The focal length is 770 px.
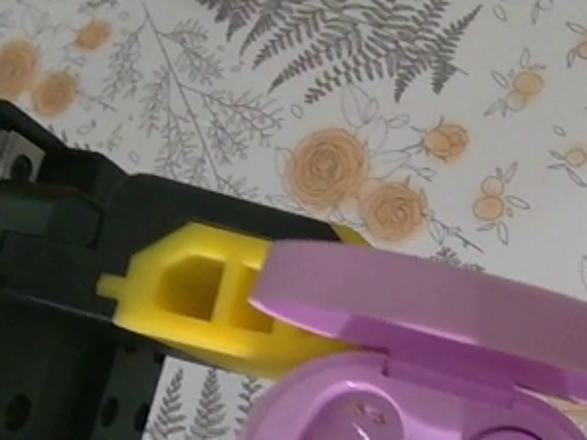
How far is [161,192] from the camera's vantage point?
13.3 centimetres

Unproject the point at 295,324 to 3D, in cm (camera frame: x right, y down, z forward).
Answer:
(0.1, 1.6, 12.1)

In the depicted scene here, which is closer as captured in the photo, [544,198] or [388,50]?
[544,198]

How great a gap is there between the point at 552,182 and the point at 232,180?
0.500 ft

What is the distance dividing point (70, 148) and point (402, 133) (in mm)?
217

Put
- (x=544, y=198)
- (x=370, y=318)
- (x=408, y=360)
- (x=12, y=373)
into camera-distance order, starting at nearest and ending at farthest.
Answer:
1. (x=370, y=318)
2. (x=408, y=360)
3. (x=12, y=373)
4. (x=544, y=198)

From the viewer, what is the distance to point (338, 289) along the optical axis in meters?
0.092

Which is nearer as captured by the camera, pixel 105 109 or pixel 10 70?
pixel 105 109

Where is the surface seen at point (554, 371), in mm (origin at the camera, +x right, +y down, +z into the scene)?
(32, 19, 92)

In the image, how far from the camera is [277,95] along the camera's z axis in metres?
0.389

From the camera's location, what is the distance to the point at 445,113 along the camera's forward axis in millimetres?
348

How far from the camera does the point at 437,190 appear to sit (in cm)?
33.6

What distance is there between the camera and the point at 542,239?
30.9 centimetres

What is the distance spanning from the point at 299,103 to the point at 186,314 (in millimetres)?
263

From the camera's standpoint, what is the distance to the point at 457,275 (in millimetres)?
87

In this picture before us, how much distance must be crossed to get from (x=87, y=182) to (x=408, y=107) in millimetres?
224

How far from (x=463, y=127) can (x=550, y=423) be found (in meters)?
0.244

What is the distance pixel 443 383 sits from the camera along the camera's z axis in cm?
11.6

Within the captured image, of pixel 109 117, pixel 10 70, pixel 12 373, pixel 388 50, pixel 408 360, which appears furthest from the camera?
pixel 10 70

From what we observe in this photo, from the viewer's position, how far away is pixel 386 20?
38.0 cm

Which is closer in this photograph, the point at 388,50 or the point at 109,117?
the point at 388,50

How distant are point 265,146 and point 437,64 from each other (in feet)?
0.299

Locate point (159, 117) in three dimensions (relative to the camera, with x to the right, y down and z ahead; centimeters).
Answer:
(-6.8, -5.3, 41.4)
